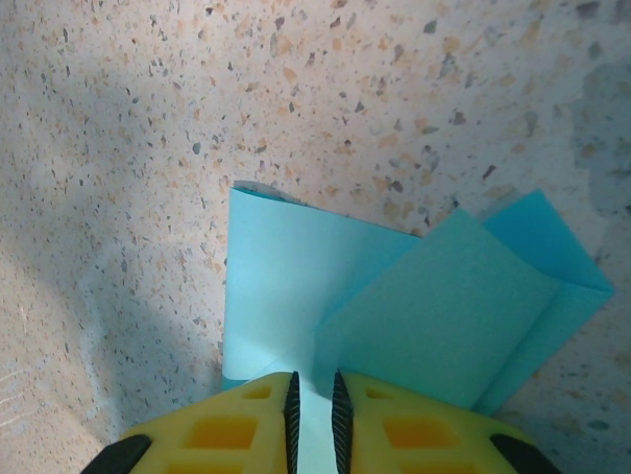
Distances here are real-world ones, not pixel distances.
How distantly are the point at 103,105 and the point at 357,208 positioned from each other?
0.103 metres

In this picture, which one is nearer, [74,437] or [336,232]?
[336,232]

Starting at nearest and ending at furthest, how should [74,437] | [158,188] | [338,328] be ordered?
[338,328]
[158,188]
[74,437]

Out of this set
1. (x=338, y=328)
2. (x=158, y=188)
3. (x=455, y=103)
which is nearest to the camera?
(x=455, y=103)

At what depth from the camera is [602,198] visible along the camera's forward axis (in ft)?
0.189

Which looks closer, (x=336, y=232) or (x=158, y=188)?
(x=336, y=232)

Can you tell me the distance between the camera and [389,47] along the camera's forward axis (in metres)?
0.073

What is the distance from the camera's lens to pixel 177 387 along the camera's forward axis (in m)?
0.139

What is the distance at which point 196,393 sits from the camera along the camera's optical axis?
0.133 metres

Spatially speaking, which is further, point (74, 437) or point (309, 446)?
point (74, 437)

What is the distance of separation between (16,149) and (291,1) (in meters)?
0.176

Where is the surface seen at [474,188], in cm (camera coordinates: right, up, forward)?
(2.6, 0.8, 6.8)

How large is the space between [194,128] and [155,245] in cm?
4.3

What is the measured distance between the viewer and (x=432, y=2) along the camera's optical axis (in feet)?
0.219

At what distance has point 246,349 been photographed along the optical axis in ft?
0.364

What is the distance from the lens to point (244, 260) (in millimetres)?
105

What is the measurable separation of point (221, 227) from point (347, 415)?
0.192ft

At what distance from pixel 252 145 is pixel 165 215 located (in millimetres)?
44

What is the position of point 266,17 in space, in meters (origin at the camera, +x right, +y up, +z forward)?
(-0.011, 0.047, 0.088)

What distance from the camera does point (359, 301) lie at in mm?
84

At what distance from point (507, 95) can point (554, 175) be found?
14mm

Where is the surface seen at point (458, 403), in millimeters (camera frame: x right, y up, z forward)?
(26, -31, 75)

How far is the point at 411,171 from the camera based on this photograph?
2.93 inches
